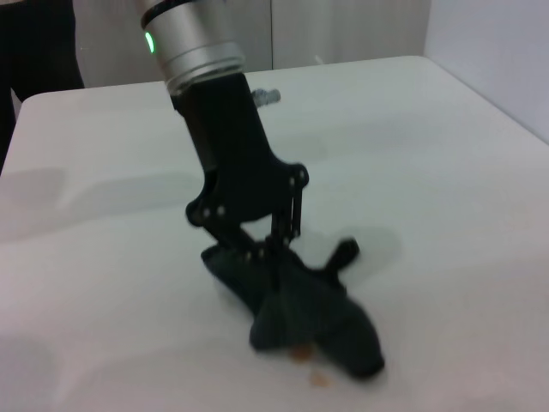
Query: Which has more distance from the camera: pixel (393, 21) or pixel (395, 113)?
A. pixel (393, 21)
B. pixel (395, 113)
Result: A.
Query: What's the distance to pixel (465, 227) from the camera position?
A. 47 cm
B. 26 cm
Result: A.
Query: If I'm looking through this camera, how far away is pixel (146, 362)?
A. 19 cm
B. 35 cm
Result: B.
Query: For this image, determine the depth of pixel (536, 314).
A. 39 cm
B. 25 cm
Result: A.
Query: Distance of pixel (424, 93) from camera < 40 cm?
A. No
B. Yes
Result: A.
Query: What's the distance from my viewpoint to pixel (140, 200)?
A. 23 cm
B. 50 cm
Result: B.
